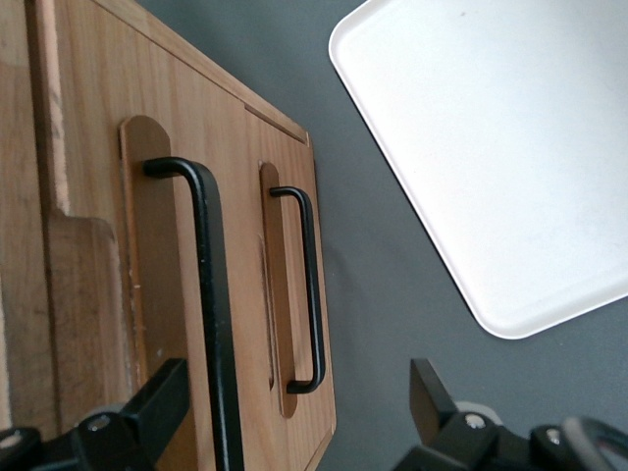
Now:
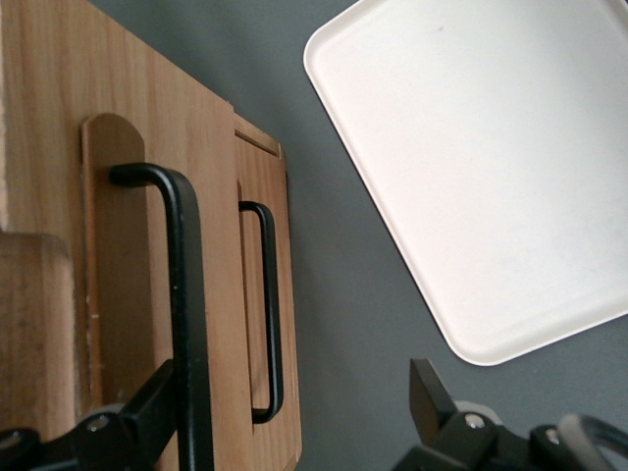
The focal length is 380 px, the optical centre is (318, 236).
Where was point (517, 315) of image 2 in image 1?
[543, 290]
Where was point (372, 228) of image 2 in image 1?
[399, 210]
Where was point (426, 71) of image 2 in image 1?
[449, 56]
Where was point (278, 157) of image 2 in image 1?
[306, 145]
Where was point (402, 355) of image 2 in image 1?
[431, 333]
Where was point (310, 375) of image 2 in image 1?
[343, 353]
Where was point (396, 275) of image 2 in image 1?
[424, 255]
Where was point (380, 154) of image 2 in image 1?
[406, 139]
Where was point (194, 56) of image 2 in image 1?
[220, 50]
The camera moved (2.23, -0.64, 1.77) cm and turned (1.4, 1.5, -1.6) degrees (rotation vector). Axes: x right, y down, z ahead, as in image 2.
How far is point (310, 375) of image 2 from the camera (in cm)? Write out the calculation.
In image 1: (343, 353)
Lens distortion: small
Corrected for the turn = (343, 353) rotated by (-1.4, -1.5, 1.6) degrees = (330, 364)
Disparity in x = 330 - 310 = 20 px
Pixels from centre = 330 - 318 = 12 px
Depth = (focal length * move right - pixels from centre * move ahead) / disparity = (380 * 2.23 - 12 * 1.77) / 20 = (847.4 - 21.24) / 20 = 826.16 / 20 = 41.3 cm
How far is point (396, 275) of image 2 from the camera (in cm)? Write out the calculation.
In image 1: (424, 255)
Lens distortion: small
Corrected for the turn = (424, 255) rotated by (-1.4, -1.5, 1.6) degrees = (413, 267)
Disparity in x = 413 - 396 = 17 px
Pixels from centre = 413 - 318 = 95 px
Depth = (focal length * move right - pixels from centre * move ahead) / disparity = (380 * 2.23 - 95 * 1.77) / 17 = (847.4 - 168.15) / 17 = 679.25 / 17 = 40.0 cm
